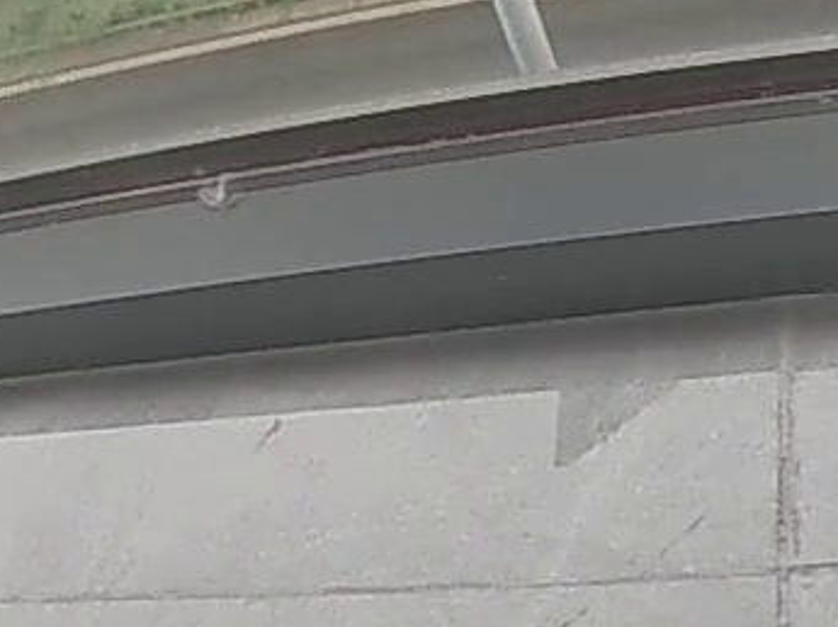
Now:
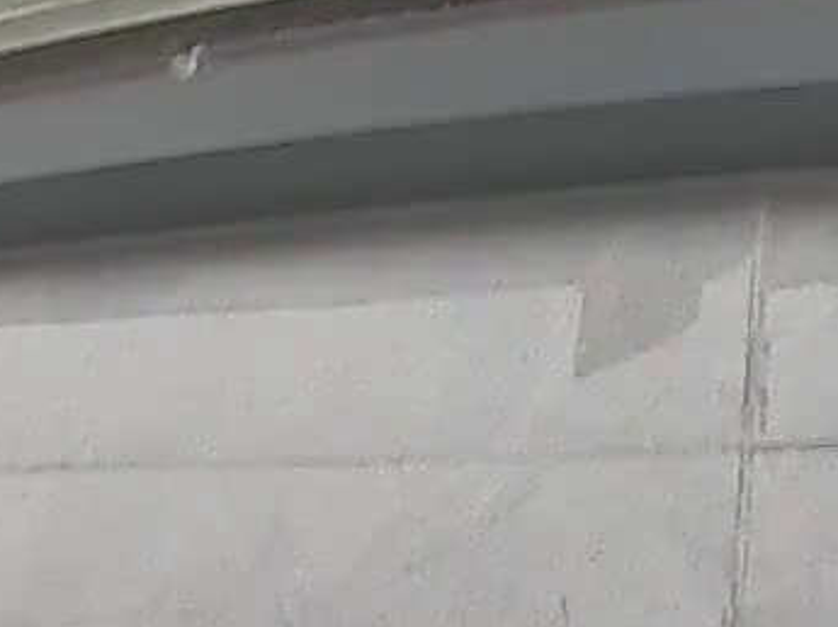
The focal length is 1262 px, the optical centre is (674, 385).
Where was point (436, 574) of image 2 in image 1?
out of view
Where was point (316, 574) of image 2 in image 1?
out of view
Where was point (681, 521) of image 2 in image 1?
out of view
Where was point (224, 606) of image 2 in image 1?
out of view
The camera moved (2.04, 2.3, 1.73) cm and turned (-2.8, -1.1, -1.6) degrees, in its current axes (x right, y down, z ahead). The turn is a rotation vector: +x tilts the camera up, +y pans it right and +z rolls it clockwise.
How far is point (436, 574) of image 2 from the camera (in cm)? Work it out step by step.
In image 1: out of view, so can't triangulate
Depth by eye ~ 42.5 cm
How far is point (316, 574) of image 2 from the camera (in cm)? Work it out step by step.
In image 1: out of view, so can't triangulate
Depth by eye ~ 43.5 cm
